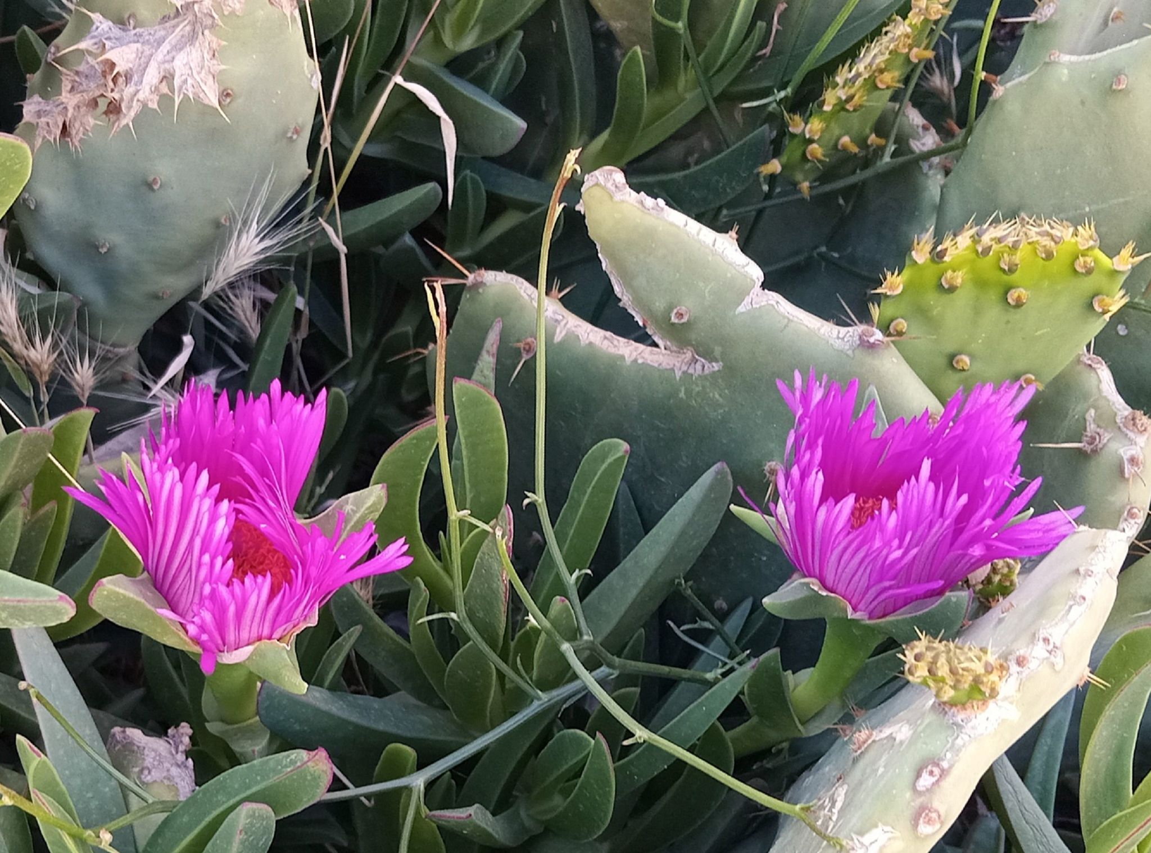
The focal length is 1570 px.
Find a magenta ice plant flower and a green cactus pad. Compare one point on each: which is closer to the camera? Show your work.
Magenta ice plant flower: at (235, 522), depth ≈ 48.1 cm
Green cactus pad: at (673, 375), depth ≈ 59.0 cm
Compare the depths: 48.1 < 59.0
Closer: magenta ice plant flower
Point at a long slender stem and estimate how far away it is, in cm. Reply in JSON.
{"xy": [541, 397], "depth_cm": 49.5}
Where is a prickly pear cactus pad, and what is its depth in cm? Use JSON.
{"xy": [961, 739], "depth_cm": 45.9}
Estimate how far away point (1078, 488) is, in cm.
58.3
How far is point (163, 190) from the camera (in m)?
0.58
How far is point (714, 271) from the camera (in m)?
0.57
